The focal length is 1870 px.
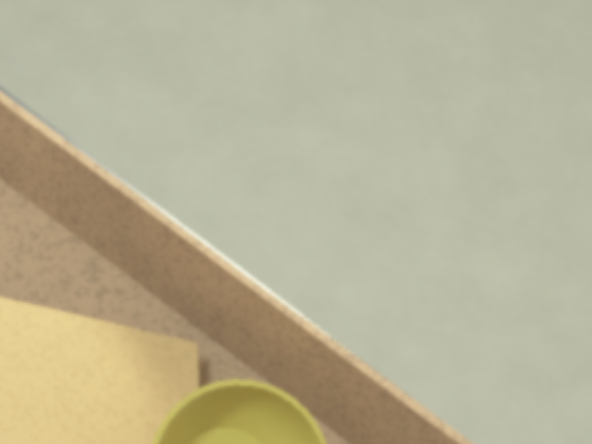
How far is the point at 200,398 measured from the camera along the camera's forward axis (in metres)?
1.000

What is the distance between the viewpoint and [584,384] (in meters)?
2.078

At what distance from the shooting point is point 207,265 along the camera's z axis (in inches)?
41.95

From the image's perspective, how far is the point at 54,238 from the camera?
1138mm

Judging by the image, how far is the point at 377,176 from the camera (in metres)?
2.212
